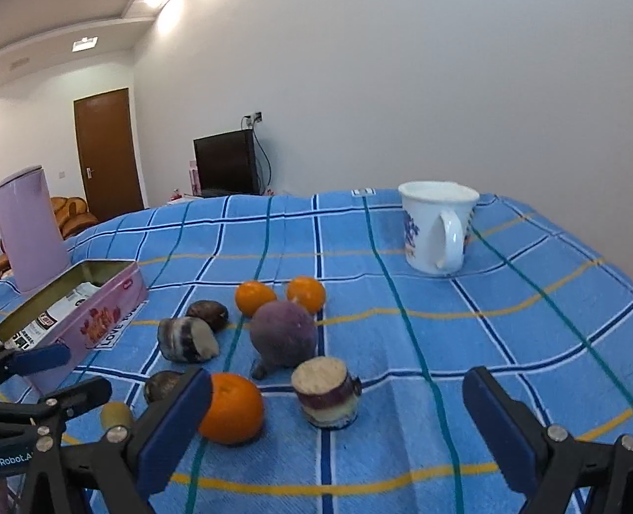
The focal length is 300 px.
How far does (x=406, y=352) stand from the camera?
0.688ft

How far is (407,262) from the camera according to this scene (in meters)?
0.374

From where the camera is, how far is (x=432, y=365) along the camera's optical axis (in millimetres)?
200

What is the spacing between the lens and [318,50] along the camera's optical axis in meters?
1.388

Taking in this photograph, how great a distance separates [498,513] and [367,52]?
160.9 cm

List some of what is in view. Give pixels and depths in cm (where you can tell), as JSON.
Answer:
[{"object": "pink open tin", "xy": [74, 316]}, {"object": "white mug", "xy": [437, 227], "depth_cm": 31.1}, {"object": "lilac kettle", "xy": [32, 229]}]

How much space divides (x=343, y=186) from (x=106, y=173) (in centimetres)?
385.3

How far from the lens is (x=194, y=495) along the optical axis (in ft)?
0.397

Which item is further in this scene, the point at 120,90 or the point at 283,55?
the point at 120,90

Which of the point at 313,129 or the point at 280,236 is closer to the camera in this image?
the point at 280,236

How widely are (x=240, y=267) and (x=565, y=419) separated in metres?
0.385

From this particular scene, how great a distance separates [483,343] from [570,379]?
85 millimetres

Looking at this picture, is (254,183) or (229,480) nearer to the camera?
(229,480)

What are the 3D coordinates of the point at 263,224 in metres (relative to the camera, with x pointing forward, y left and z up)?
(0.463, 0.082, 0.051)

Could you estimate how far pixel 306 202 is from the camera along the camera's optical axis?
470mm

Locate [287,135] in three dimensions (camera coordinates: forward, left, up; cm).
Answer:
(175.4, 18.4, 75.1)

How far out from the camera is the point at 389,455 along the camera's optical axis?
139 millimetres

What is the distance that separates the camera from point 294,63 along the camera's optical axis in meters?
1.523
